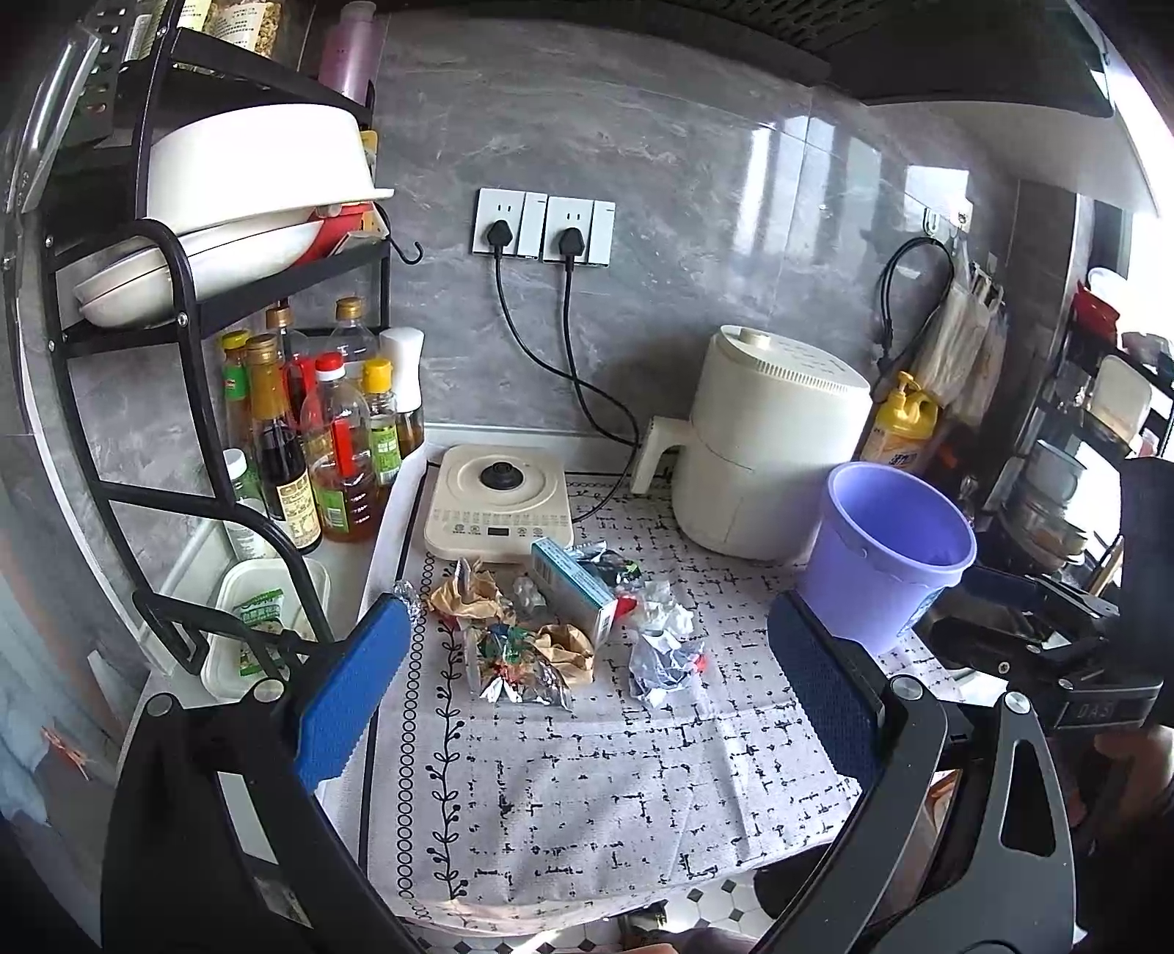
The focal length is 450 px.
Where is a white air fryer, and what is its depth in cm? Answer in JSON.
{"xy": [771, 441], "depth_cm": 45.8}
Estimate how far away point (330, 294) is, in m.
0.50
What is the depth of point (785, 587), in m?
0.52
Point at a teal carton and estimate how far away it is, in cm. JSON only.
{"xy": [573, 596], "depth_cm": 40.2}
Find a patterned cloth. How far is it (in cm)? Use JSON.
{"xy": [588, 793], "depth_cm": 28.5}
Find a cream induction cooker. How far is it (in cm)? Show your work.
Location: (496, 503)
Opposite edges: (430, 502), (570, 508)
Size in the image = √((570 − 430)² + (508 − 502)²) = 140 px
Actual size ≈ 17.1 cm
Distance = focal length × actual size / size in the image = 450 × 17.1 / 140 = 55.0 cm
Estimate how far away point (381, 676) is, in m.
0.09
